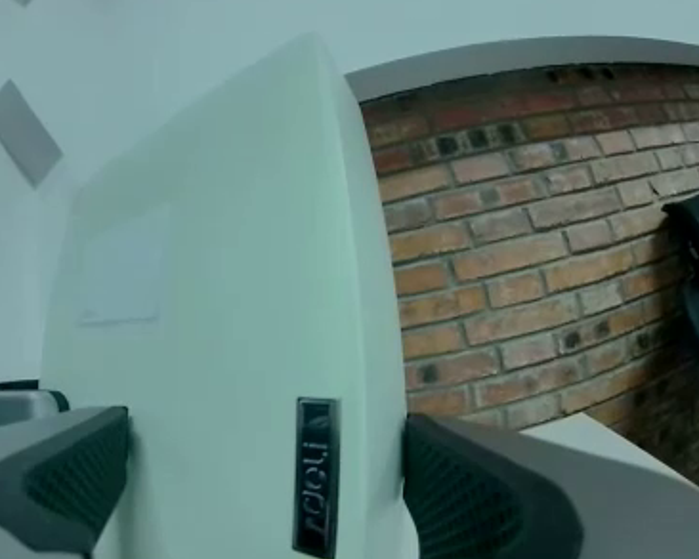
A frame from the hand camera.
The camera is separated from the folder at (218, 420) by 8.6 cm.
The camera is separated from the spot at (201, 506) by 7.8 cm.
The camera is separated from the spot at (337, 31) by 41.4 cm.
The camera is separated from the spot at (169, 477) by 8.3 cm.
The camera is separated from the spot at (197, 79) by 42.4 cm.
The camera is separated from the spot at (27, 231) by 37.7 cm.
